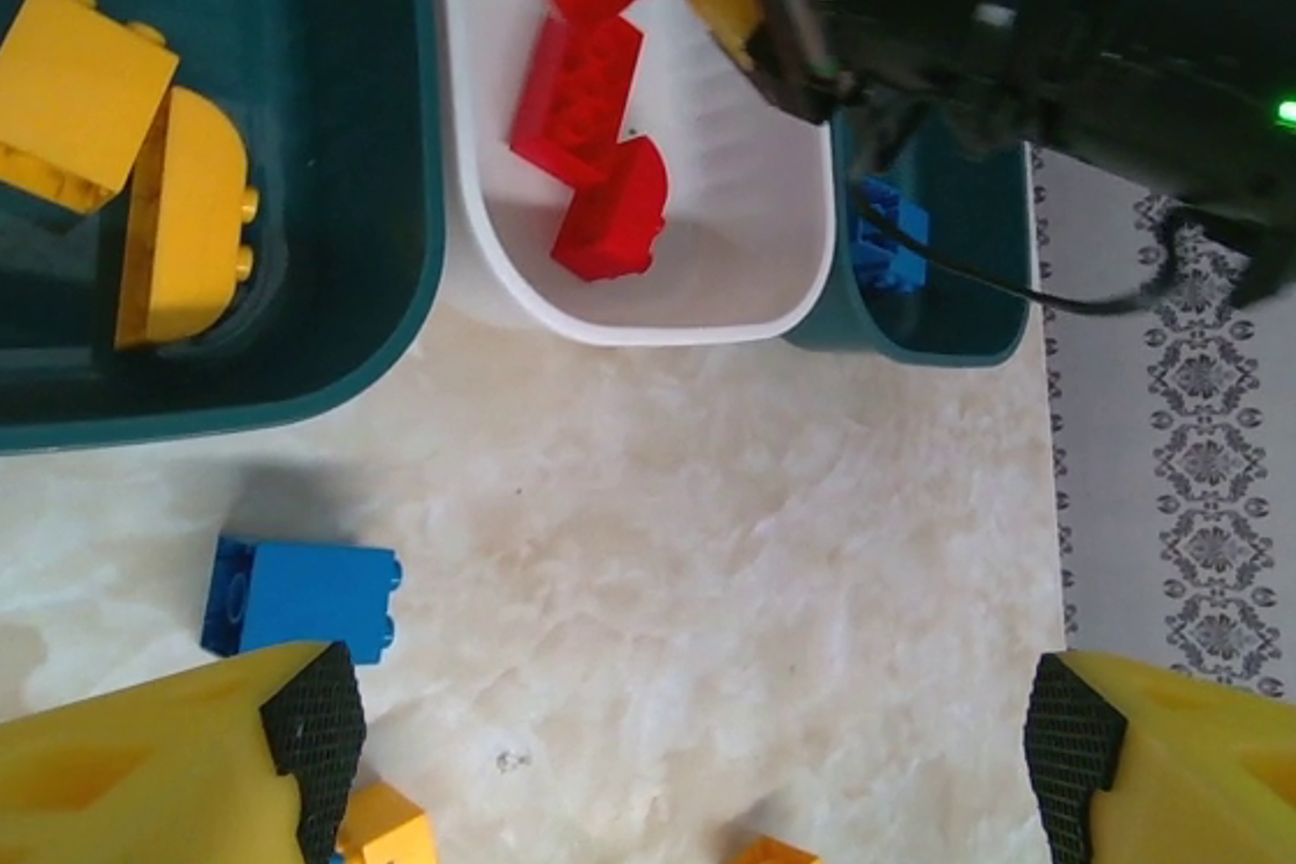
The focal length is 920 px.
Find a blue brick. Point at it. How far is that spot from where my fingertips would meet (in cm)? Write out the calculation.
Where the fingertips would meet: at (695, 692), depth ≈ 9.4 cm
Blue brick: at (277, 594), depth ≈ 23.4 cm
Forward = object depth - fingertip depth = 23.4 - 9.4 = 14.0 cm
Right of the fingertips ≈ -10.7 cm
Down from the fingertips ≈ 2.6 cm
Straight-line distance = √(forward² + right² + down²) = √(14.0² + (-10.7)² + 2.6²) = 17.8 cm
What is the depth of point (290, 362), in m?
0.237
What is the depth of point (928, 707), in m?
0.492
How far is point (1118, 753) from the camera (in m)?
0.076
